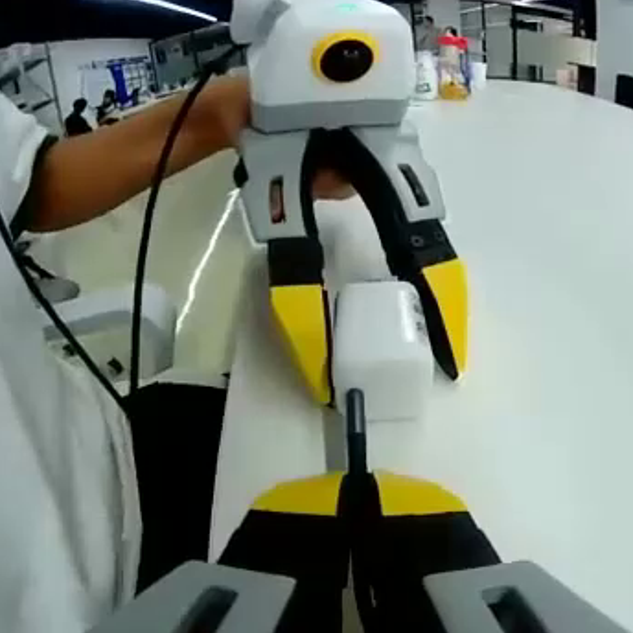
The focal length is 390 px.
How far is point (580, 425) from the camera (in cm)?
13.7
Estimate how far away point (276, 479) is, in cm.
13.1
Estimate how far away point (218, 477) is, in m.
0.133
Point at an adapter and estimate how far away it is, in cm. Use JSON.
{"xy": [381, 339], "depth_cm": 13.6}
